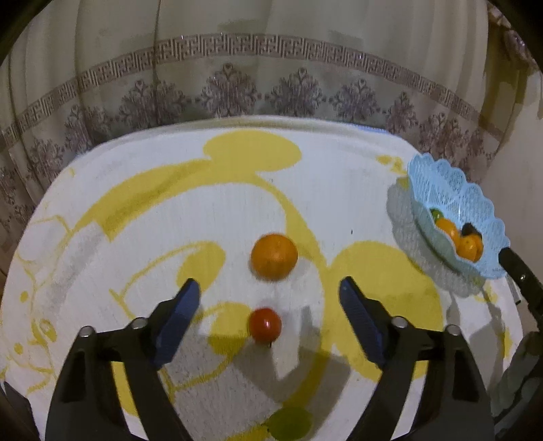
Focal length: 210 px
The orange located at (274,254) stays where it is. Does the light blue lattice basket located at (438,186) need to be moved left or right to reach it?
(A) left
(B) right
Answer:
(A) left
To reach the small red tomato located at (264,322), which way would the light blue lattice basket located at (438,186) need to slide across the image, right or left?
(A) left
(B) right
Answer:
(A) left
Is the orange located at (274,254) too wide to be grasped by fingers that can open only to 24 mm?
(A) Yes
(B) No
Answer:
(A) Yes
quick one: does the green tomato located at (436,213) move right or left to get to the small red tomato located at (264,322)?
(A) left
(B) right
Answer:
(A) left
